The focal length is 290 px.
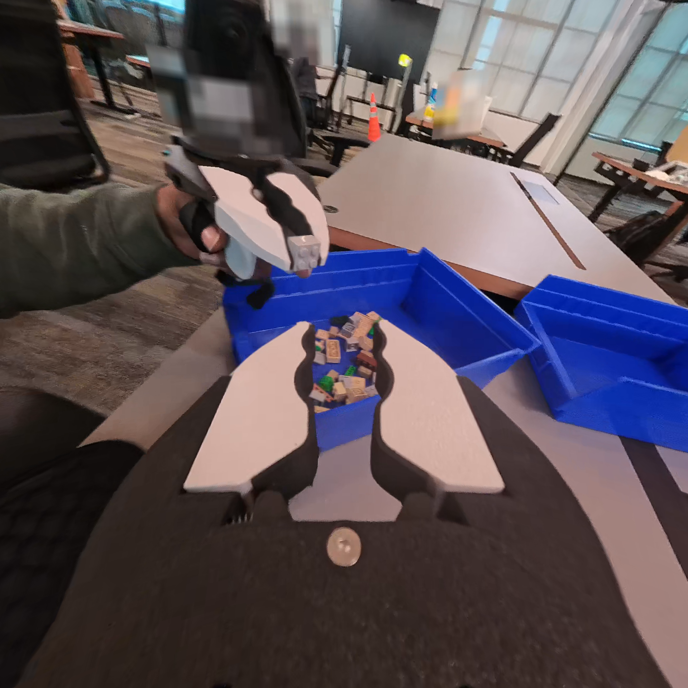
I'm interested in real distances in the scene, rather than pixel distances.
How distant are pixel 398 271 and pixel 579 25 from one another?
24.639 feet

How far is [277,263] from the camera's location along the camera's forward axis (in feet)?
0.531

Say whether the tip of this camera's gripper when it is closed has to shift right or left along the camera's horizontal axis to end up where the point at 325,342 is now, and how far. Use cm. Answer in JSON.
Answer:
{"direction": "left", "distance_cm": 2.5}

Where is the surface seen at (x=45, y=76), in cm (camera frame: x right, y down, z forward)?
(-117.4, -105.2, 113.6)

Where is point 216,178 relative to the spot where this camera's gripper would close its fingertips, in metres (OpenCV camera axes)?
(-0.079, -0.093, 0.034)

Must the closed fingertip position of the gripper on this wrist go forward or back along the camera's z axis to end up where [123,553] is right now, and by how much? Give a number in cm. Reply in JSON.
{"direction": "back", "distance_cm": 9.2}

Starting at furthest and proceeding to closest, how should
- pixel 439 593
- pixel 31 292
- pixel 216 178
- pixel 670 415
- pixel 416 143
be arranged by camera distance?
pixel 416 143 → pixel 670 415 → pixel 31 292 → pixel 216 178 → pixel 439 593

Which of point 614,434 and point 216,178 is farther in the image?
point 614,434

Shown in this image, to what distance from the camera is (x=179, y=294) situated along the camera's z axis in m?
1.493

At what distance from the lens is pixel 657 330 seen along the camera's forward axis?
1.553 ft

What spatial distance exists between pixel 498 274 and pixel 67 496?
60.2 centimetres

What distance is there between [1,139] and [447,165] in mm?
1666

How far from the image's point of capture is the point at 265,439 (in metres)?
0.073

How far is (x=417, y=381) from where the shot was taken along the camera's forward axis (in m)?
0.092

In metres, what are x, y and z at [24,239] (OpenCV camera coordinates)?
(-0.283, -0.093, 0.256)

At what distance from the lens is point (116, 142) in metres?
2.911

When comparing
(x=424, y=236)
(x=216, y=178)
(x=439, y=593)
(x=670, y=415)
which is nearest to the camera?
(x=439, y=593)

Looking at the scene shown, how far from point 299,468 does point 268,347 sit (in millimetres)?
50

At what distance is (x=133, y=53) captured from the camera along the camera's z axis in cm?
404.0

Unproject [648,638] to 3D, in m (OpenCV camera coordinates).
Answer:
(0.241, 0.233, 0.229)

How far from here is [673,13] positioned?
4090 millimetres

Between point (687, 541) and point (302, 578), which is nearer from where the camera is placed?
point (302, 578)

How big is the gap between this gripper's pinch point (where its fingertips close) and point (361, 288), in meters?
0.287

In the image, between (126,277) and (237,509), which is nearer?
(237,509)

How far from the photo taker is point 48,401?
1.031ft

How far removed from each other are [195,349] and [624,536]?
49.3 centimetres

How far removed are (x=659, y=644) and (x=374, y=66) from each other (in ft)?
21.390
